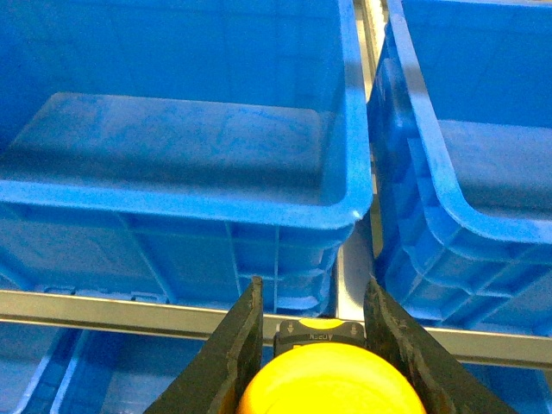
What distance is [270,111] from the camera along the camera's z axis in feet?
1.65

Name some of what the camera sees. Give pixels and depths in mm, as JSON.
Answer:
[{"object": "yellow button", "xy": [328, 383], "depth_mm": 66}]

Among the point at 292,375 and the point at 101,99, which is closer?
the point at 292,375

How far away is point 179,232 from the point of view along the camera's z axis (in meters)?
0.21

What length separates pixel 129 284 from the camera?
28.7cm

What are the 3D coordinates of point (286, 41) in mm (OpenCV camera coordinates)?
(4, -212, 427)

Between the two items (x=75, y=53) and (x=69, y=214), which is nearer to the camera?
(x=69, y=214)

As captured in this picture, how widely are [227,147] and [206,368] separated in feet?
1.38

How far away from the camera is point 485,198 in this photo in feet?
1.41

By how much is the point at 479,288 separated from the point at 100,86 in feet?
1.76

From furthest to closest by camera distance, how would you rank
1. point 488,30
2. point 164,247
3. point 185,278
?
point 488,30, point 185,278, point 164,247

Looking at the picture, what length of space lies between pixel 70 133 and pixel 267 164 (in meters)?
0.28

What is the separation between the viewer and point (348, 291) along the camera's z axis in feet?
1.03

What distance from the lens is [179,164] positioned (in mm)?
445

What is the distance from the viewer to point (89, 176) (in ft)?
1.41

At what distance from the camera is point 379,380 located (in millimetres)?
67

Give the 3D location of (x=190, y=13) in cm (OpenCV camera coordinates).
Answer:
(-11.1, -23.7, 40.8)

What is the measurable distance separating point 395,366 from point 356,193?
136mm
